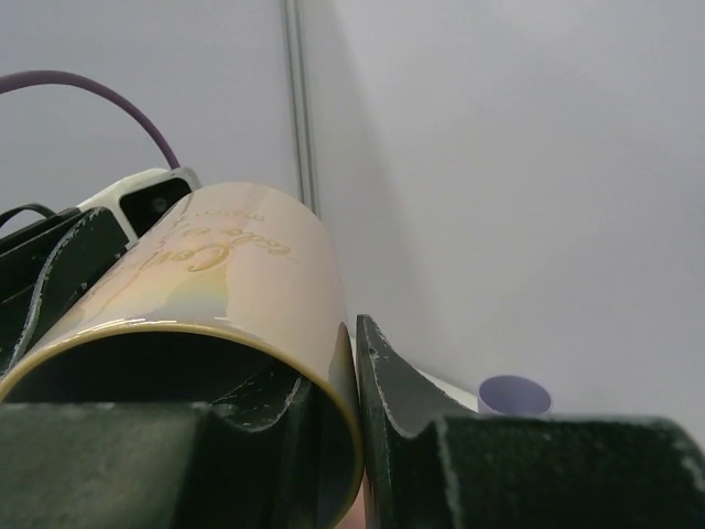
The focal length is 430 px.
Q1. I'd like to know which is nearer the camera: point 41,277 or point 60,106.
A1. point 41,277

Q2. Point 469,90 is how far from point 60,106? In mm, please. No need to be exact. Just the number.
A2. 573

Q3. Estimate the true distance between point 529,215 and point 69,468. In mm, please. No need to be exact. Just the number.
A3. 624

